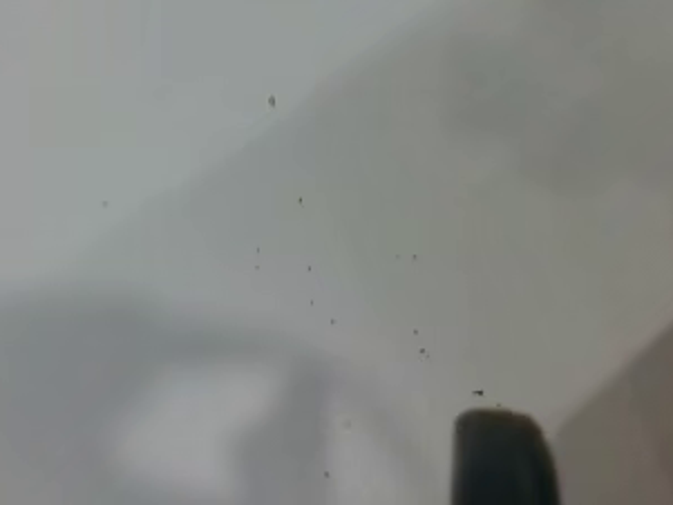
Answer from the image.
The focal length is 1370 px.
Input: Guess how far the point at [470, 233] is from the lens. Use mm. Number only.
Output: 391
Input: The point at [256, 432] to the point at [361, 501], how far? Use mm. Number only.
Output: 34
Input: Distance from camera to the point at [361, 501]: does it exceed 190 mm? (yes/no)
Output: Yes
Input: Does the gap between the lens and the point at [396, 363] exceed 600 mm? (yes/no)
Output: No
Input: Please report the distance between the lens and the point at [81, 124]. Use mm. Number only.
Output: 373
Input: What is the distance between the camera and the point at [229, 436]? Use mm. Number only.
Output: 372
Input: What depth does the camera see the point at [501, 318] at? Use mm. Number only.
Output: 390
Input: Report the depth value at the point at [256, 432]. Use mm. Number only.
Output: 373
